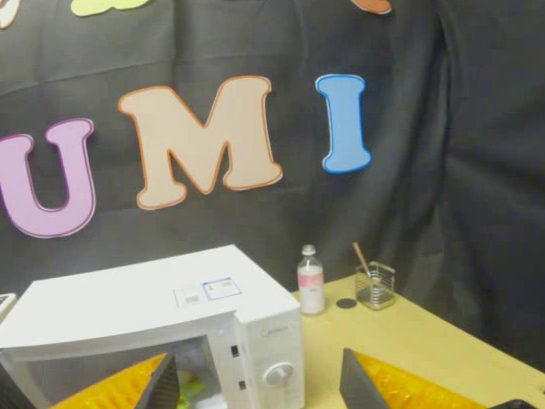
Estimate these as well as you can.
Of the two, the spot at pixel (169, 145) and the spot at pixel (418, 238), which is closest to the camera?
The spot at pixel (169, 145).

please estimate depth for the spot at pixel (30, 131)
566 mm.

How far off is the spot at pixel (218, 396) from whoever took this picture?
421 mm.

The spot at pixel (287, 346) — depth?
371 mm.

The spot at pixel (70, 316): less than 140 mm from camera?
No.

